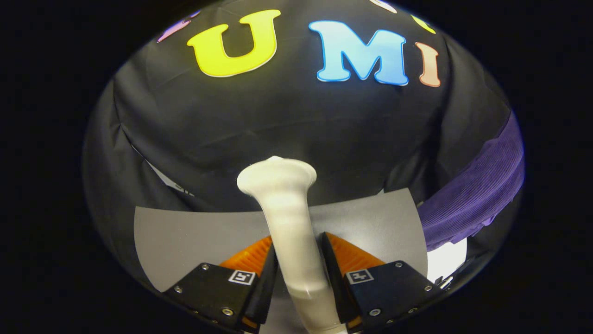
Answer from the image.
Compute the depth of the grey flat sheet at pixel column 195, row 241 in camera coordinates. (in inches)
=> 6.1 in
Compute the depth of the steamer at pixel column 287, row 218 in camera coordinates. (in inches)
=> 5.0 in
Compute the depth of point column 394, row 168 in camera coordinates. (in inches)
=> 30.4 in
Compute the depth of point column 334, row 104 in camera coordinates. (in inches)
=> 19.5 in
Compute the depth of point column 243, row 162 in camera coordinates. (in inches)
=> 25.9 in
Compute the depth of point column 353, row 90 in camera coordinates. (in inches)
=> 17.6 in
